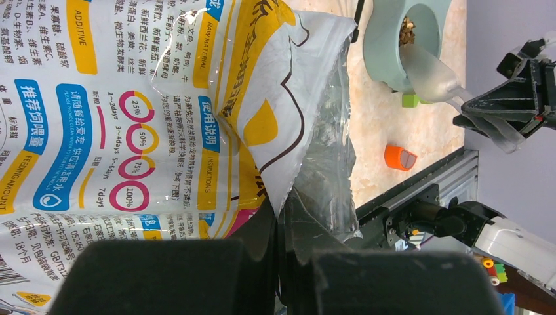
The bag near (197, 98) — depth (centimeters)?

Roughly 17.8 cm from the viewpoint.

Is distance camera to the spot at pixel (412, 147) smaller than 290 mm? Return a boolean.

false

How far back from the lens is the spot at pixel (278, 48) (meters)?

Somewhere near 0.132 m.

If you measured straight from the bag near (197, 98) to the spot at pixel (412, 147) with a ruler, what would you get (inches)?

~21.0 in

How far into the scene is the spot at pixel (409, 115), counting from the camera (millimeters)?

571 mm or so.

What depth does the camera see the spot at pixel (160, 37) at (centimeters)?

That's 16.8 cm.

